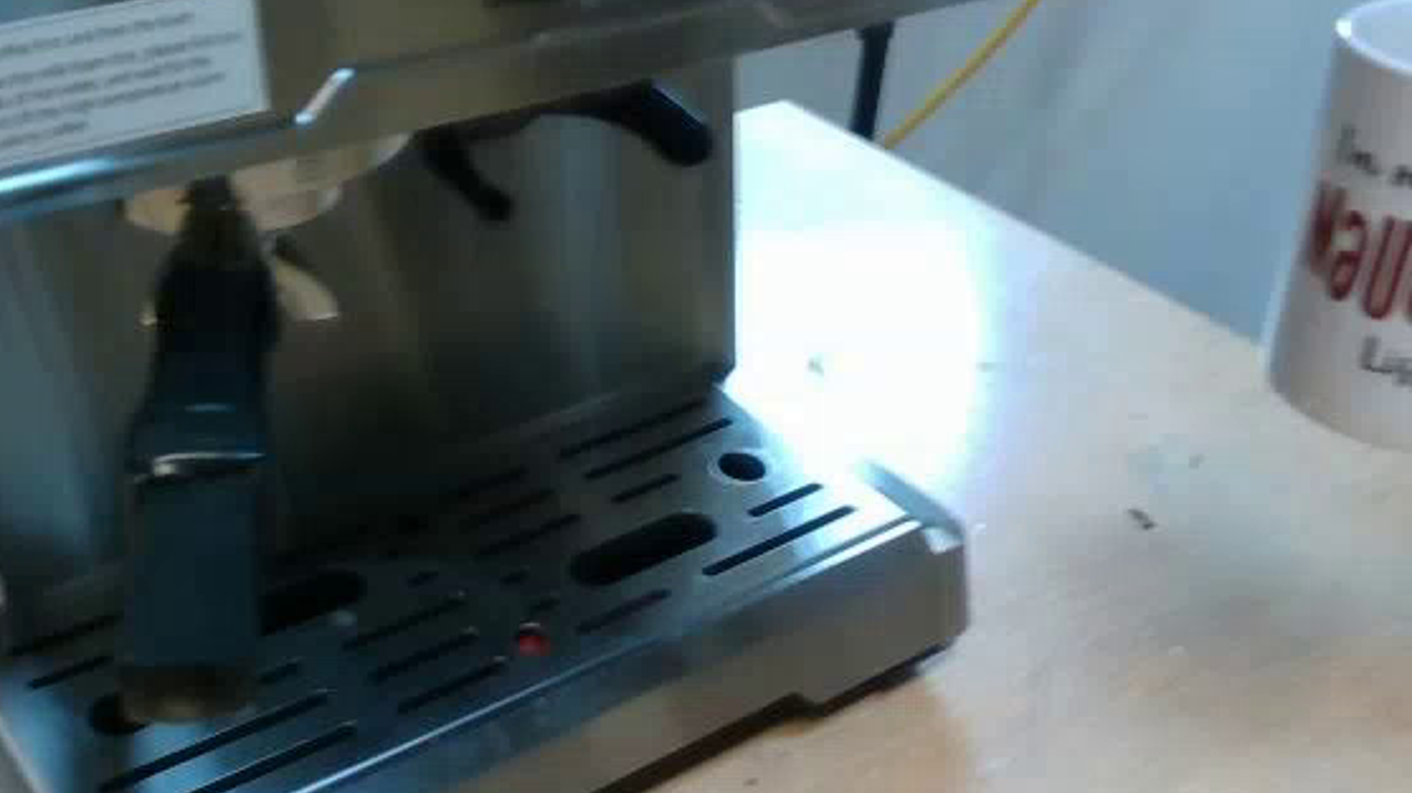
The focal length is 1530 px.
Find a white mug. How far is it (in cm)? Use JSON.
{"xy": [1342, 338], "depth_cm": 41.1}
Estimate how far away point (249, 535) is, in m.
0.26
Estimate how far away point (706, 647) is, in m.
0.46
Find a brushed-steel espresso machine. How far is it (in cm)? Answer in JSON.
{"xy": [264, 333], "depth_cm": 31.0}
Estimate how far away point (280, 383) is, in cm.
45.7
